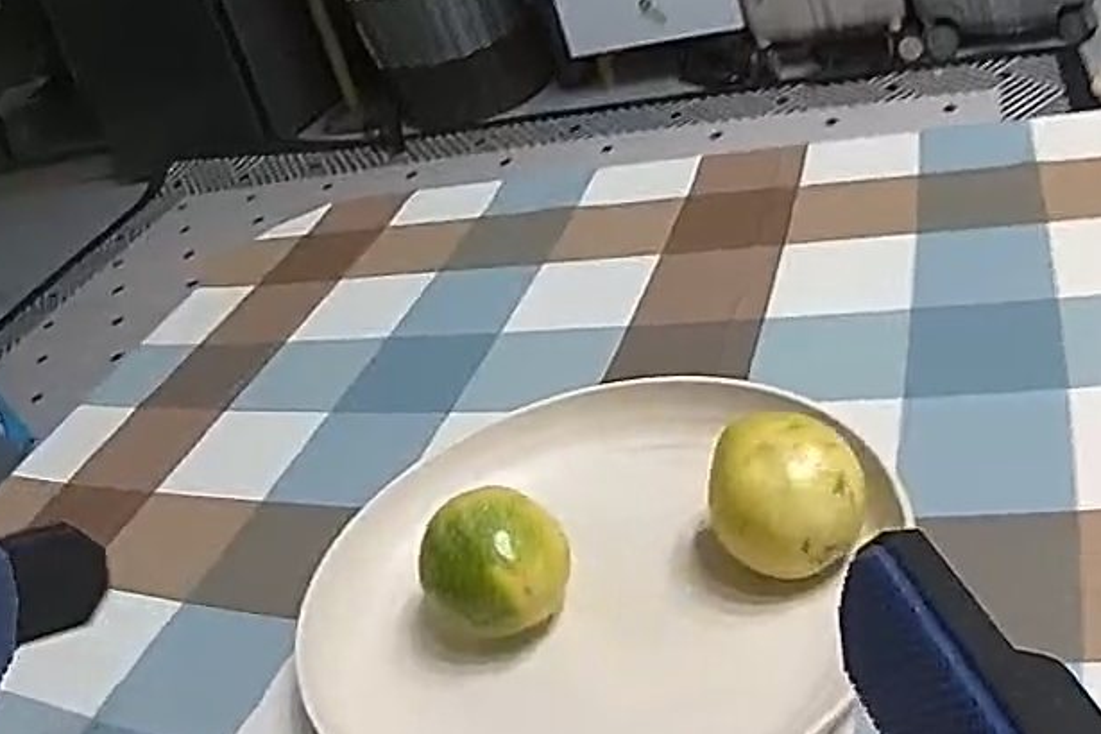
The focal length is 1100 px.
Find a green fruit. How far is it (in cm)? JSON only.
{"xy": [491, 555], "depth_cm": 32.1}
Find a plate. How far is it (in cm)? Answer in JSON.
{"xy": [681, 677], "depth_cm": 30.6}
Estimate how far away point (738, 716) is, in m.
0.28
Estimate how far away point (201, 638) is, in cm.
39.5
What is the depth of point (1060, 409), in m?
0.35
